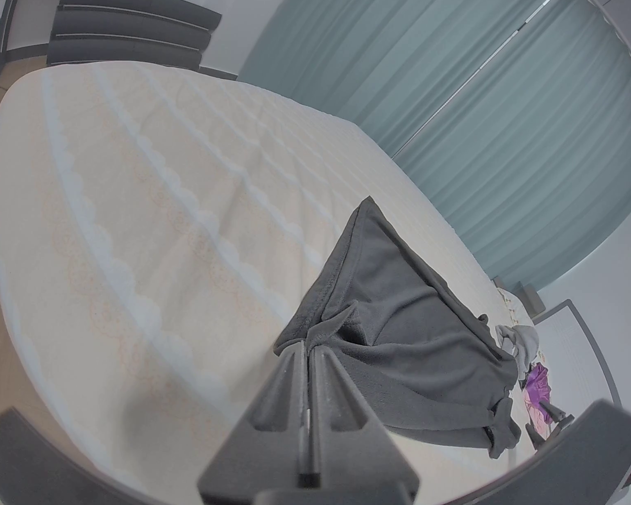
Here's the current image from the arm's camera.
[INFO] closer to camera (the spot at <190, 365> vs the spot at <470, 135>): the spot at <190, 365>
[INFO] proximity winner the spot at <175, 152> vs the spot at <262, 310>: the spot at <262, 310>
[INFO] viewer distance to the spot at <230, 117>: 0.279 metres
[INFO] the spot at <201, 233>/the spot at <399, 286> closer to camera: the spot at <201, 233>
